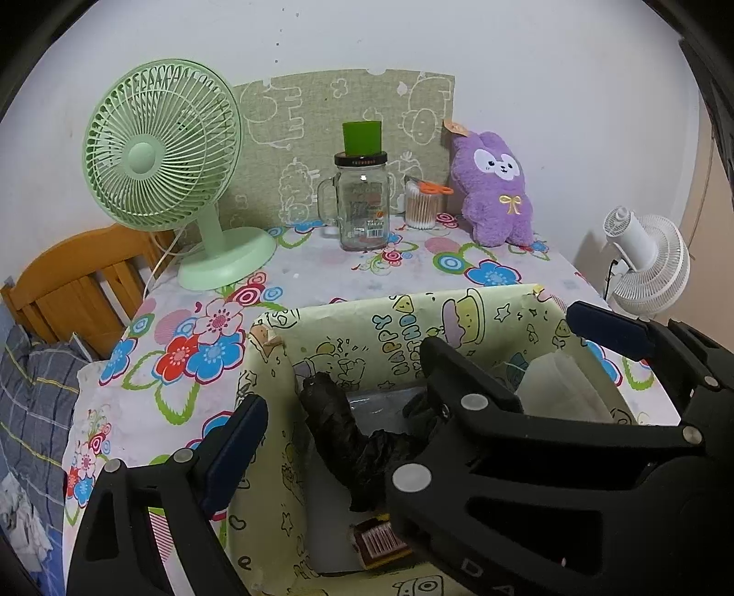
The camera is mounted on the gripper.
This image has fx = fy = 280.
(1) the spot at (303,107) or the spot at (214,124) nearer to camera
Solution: The spot at (214,124).
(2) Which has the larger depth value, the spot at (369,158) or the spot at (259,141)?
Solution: The spot at (259,141).
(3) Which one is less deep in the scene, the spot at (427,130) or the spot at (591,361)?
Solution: The spot at (591,361).
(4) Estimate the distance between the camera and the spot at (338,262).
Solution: About 15.2 inches.
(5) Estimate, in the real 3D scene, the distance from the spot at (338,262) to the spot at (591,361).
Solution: About 13.0 inches.
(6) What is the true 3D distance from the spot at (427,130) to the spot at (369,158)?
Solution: About 7.6 inches.
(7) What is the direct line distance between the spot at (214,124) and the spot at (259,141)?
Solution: About 8.5 inches.
